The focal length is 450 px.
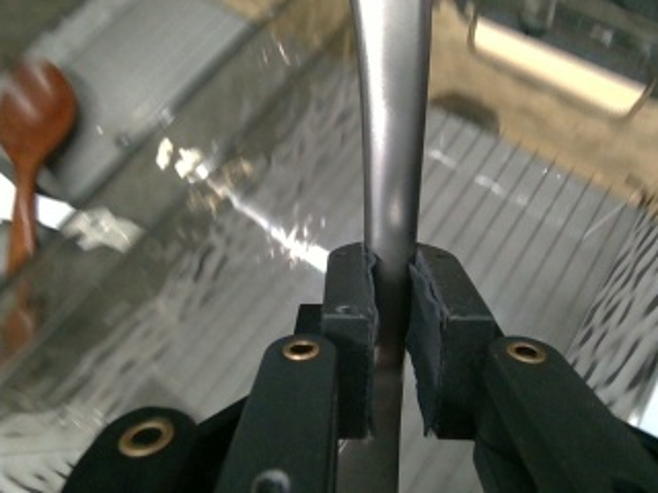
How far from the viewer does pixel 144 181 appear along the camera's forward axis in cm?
17.0

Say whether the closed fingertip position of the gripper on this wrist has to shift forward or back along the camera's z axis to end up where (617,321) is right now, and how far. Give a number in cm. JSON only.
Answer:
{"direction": "forward", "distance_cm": 5.3}

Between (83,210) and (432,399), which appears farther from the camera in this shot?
(83,210)

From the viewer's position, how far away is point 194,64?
271 millimetres

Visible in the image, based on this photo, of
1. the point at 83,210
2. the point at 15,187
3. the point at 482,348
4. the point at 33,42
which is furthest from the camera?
the point at 33,42

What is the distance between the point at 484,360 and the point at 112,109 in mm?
262

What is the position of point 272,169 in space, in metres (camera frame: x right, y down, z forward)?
(-0.029, -0.040, 0.232)

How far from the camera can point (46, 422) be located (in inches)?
7.74

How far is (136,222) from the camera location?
0.18 metres

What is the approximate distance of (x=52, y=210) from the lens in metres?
0.22

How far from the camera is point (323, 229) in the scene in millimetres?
224

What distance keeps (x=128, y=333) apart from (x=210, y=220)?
65 millimetres

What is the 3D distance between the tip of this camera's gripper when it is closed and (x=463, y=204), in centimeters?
12.9

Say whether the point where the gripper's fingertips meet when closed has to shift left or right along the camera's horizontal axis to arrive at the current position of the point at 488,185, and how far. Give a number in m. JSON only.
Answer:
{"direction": "right", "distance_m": 0.070}

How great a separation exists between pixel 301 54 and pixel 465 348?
0.18m

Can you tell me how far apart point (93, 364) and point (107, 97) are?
6.12 inches

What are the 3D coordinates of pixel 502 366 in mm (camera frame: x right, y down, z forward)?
(25, 17, 64)

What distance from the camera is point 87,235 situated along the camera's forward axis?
0.16 metres

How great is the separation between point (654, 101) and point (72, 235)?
0.24 meters

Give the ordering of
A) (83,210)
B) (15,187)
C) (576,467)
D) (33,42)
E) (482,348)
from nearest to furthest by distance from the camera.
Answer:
(576,467), (482,348), (83,210), (15,187), (33,42)

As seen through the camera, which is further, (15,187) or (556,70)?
(15,187)

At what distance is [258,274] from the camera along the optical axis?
0.22 m

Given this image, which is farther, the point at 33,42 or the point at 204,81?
the point at 33,42

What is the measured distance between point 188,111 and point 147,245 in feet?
0.20

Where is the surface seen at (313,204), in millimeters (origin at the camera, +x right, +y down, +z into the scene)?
(-8, -22, 229)

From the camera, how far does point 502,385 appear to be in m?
0.06

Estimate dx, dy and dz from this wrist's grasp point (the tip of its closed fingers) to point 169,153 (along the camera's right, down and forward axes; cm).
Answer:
(-7.3, -4.2, 6.1)
